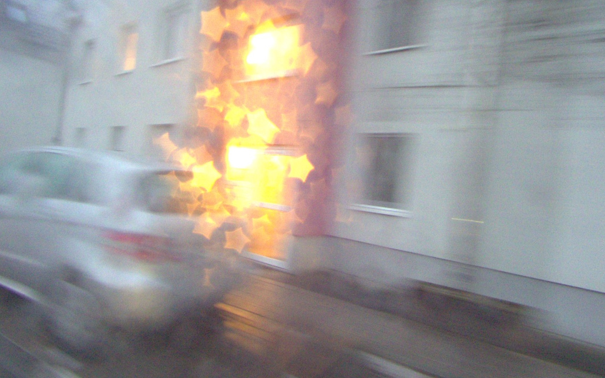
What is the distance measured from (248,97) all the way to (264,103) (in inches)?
20.7

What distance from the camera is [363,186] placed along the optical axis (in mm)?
7054

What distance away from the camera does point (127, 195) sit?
2976 mm

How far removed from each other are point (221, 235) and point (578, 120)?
4.65 meters

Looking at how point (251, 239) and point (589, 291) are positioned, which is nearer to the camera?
point (251, 239)

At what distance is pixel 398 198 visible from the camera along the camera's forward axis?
21.5ft

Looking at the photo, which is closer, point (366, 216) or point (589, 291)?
point (589, 291)

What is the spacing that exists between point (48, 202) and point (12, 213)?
527 mm

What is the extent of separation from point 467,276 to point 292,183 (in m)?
3.19

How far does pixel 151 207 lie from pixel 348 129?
4.84 m

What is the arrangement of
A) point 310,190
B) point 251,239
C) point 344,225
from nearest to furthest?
point 251,239, point 310,190, point 344,225

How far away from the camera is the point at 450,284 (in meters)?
5.75

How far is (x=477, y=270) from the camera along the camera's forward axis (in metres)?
5.56

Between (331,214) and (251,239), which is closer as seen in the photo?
(251,239)

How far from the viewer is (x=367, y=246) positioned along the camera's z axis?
267 inches

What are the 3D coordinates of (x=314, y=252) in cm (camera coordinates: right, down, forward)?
(22, 112, 695)

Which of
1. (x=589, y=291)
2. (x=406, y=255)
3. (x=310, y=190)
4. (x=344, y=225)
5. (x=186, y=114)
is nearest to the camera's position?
(x=589, y=291)

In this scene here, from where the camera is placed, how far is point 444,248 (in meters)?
5.86

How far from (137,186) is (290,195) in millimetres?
4001

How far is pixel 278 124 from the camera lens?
7151 millimetres

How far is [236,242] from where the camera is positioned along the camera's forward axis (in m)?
3.79

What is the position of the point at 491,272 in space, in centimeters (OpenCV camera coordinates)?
(271, 115, 543)

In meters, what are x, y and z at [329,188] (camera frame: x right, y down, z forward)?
(0.51, -0.02, 7.09)
